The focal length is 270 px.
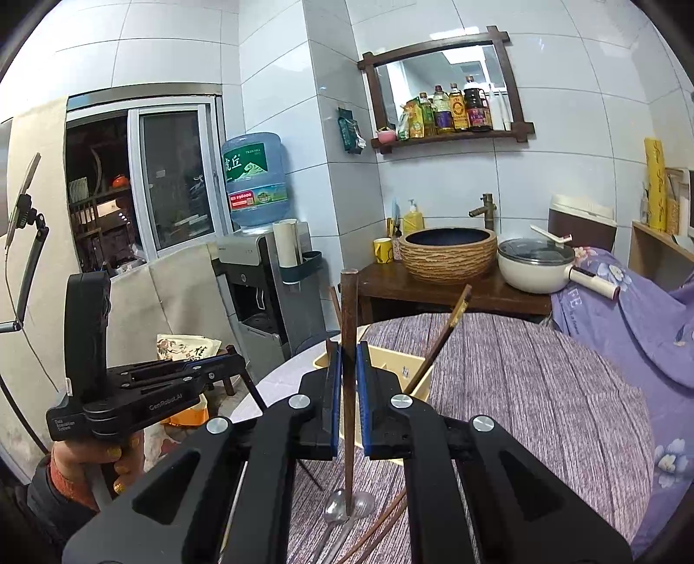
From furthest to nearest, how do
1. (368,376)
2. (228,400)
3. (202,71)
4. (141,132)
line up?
(202,71)
(141,132)
(228,400)
(368,376)

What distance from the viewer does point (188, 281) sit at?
102.7 centimetres

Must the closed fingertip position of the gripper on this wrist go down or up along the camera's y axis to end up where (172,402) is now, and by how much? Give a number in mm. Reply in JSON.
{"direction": "down", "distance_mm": 39}

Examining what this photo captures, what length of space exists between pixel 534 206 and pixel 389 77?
936 millimetres

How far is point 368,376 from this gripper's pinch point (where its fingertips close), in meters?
0.037

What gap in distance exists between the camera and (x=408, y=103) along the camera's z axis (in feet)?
3.273

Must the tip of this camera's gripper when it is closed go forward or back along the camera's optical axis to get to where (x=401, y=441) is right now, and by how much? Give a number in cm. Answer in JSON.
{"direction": "back", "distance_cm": 6.4}

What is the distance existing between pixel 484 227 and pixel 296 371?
3.278 feet

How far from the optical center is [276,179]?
1001mm

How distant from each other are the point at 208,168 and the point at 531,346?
139.6 centimetres

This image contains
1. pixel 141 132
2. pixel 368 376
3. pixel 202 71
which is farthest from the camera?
pixel 202 71

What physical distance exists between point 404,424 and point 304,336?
1.151 meters

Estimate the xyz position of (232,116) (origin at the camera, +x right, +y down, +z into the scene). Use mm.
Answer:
(-584, -836, 1088)

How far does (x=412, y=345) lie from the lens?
58.2 cm

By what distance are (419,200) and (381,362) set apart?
1052 millimetres

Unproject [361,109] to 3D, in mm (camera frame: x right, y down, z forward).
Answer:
(73, -838, 1125)

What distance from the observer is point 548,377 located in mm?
376

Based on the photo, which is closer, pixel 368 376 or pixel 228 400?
pixel 368 376

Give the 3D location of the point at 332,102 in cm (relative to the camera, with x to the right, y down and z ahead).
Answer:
(-6.0, -75.3, 95.4)

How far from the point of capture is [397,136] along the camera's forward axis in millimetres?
1083

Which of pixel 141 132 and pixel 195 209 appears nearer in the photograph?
pixel 141 132

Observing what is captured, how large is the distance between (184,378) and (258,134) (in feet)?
3.313

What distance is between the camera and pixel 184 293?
39.78 inches

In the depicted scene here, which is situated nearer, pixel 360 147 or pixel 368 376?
pixel 368 376

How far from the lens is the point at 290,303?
1.091m

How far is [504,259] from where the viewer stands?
2.407 ft

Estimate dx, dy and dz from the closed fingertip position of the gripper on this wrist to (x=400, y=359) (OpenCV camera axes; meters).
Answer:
(0.067, 0.064, 0.197)
